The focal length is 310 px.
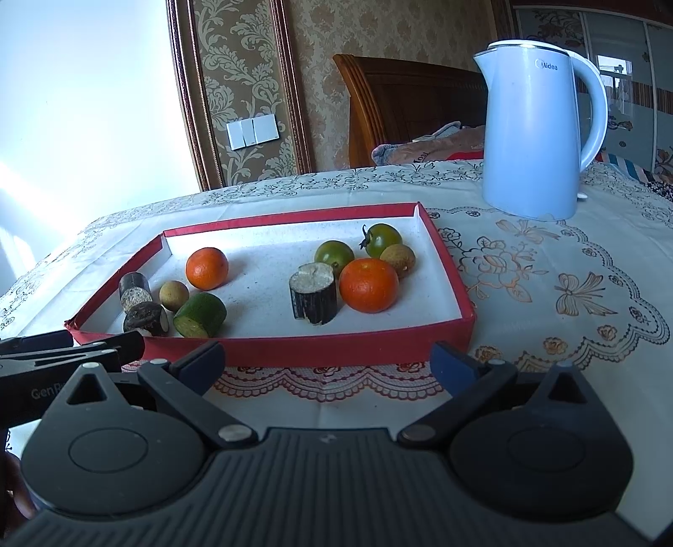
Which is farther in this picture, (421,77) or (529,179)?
(421,77)

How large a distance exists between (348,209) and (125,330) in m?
0.25

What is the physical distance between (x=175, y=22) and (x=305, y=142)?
63.4 cm

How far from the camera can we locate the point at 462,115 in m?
1.53

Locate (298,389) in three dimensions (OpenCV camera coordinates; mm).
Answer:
(-16, 74, 178)

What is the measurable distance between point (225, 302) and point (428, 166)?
49.0 cm

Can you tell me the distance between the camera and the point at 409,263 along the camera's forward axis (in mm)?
251

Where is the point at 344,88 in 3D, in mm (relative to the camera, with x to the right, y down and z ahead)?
(79, -737, 1151)

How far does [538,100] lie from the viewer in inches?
10.76

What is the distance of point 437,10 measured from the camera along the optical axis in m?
1.34

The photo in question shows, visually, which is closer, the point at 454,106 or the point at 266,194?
the point at 266,194

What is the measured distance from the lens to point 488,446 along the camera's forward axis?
1.87 inches

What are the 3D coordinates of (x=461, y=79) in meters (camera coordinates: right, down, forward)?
(0.828, -1.135, 1.534)

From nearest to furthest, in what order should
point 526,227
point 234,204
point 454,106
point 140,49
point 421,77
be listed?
point 526,227 → point 234,204 → point 140,49 → point 421,77 → point 454,106

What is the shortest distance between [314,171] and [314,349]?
3.562ft

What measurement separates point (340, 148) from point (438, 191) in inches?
34.47

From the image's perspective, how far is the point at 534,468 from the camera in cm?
3.9

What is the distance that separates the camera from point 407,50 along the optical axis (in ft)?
4.25

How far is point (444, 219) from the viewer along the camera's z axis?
13.94 inches

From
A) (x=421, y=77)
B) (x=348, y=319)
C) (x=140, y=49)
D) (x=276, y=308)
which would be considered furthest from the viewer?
(x=421, y=77)

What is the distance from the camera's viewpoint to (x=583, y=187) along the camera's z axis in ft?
1.33

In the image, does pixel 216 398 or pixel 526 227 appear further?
pixel 526 227

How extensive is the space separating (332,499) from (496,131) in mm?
430
